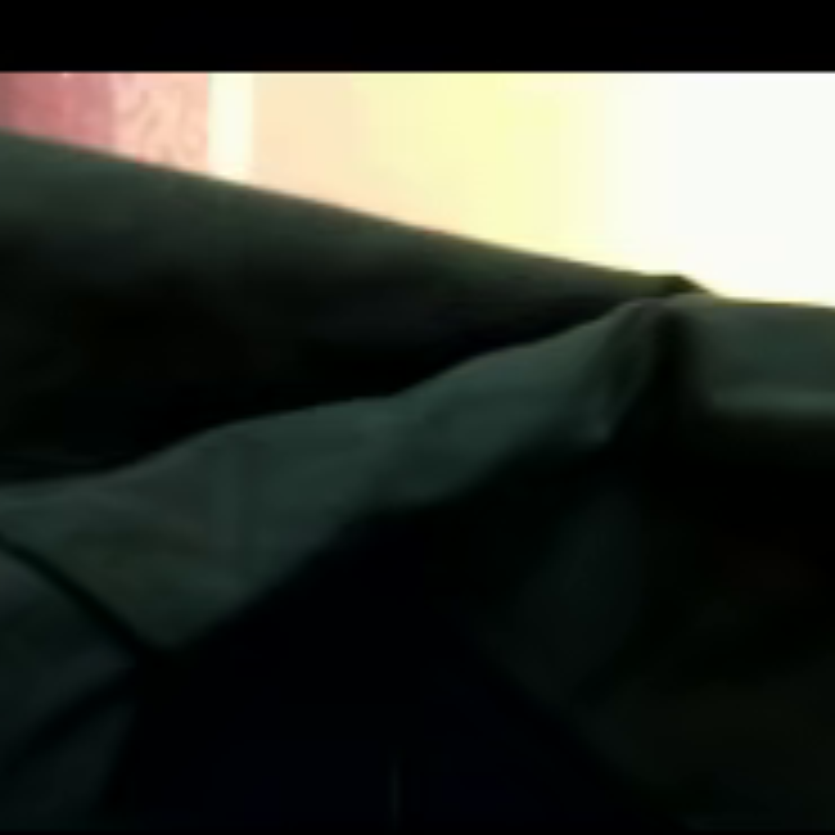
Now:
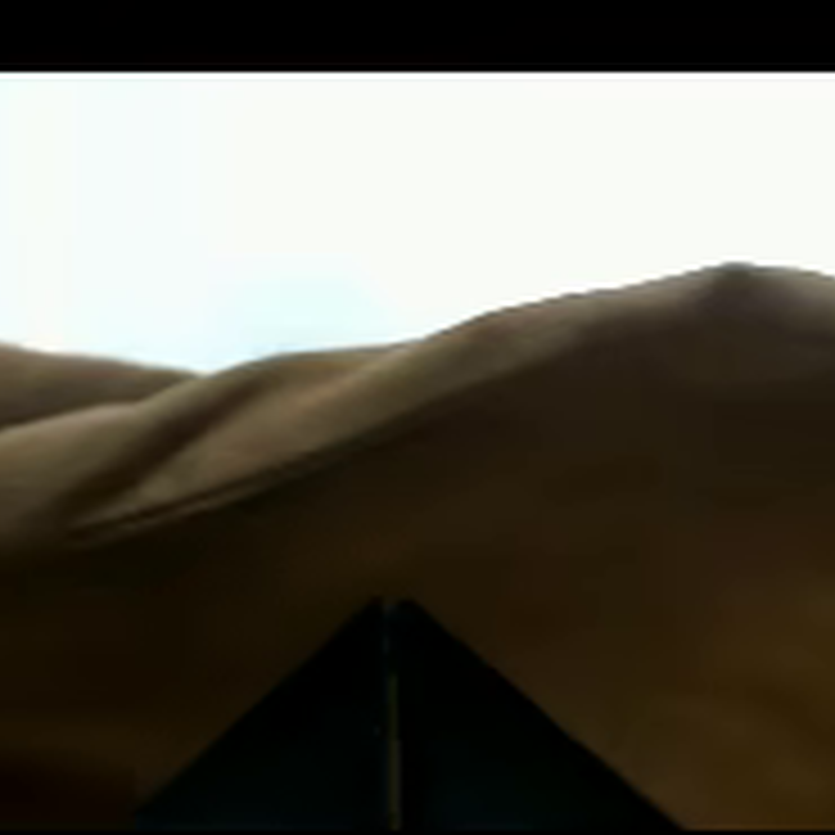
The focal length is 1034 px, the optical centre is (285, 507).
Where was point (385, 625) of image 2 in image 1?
on the gripper
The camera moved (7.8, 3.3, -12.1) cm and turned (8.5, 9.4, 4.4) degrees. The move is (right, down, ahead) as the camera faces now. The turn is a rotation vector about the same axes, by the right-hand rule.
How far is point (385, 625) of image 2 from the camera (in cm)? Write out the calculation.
Match in image 1: it moves with the camera, so can't triangulate
Depth by eye ≈ 15.4 cm
